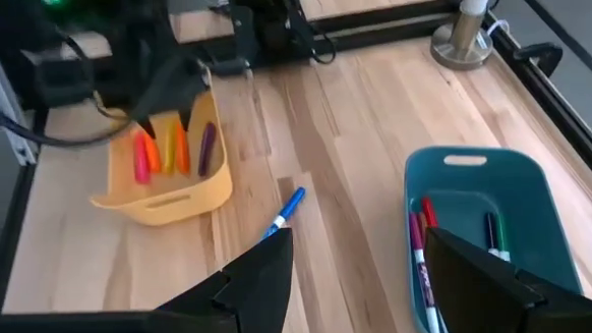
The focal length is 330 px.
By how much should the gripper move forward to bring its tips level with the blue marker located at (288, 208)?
27.0 cm ahead.
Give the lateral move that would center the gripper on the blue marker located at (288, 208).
That's 6.4 cm to the left.
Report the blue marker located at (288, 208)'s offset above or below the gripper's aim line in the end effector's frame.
It's 11.4 cm down in the gripper's frame.
